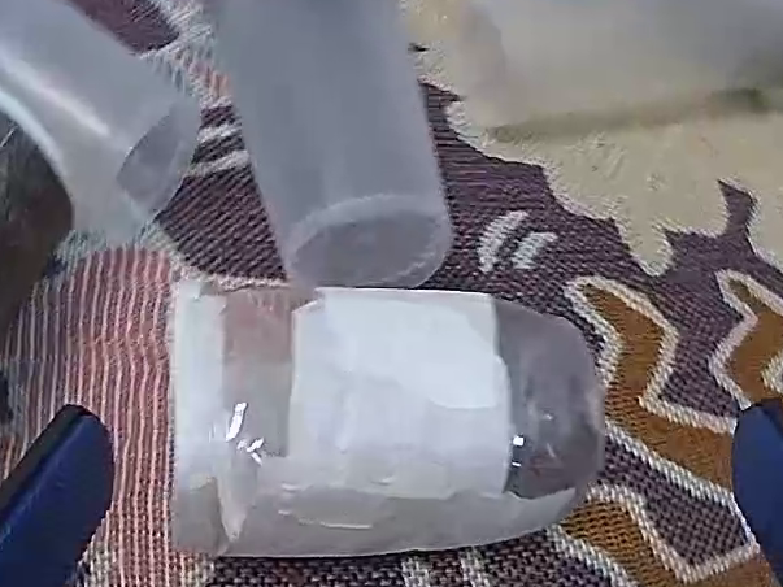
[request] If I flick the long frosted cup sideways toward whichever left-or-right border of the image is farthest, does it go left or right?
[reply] left
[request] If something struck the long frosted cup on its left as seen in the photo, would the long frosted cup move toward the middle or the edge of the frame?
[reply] the edge
